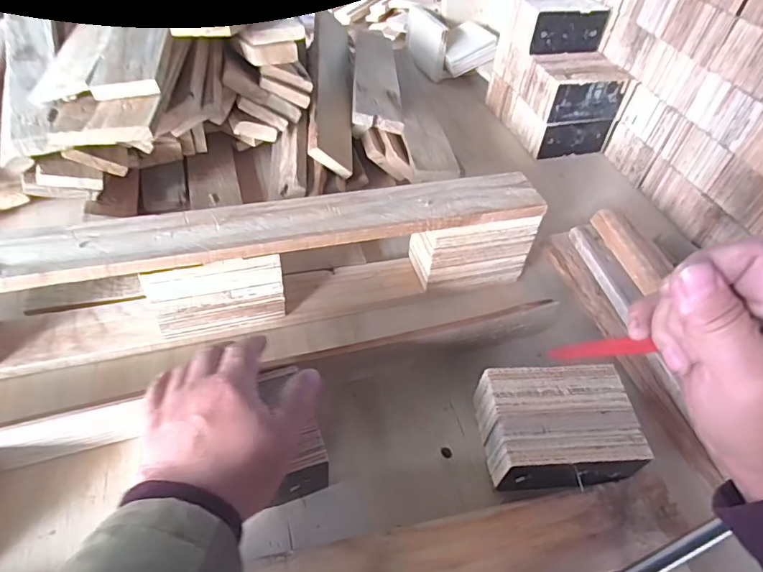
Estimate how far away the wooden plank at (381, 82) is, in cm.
73.9
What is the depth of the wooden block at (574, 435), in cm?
43.9
